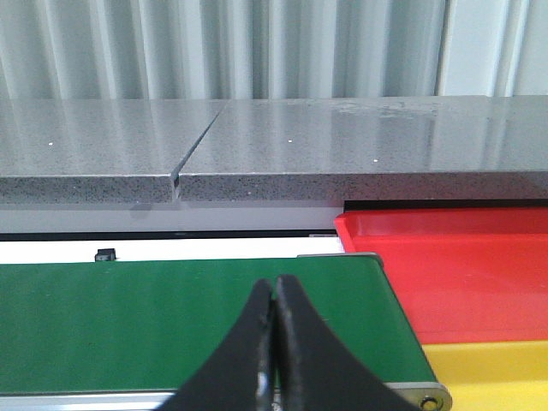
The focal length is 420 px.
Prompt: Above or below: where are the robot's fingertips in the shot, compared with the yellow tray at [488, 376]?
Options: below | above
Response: above

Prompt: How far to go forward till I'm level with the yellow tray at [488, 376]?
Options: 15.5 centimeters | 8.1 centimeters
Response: 15.5 centimeters

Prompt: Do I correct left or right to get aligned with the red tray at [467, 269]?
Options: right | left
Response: right

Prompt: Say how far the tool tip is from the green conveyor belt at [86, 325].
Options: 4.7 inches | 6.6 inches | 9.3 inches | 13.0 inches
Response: 9.3 inches

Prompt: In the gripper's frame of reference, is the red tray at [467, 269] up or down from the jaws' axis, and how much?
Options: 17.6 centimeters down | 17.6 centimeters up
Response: 17.6 centimeters down

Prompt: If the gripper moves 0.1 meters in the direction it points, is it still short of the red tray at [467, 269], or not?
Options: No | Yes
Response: Yes

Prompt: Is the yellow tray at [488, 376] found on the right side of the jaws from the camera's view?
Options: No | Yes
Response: Yes

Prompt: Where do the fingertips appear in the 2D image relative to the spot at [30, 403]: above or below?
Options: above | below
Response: above

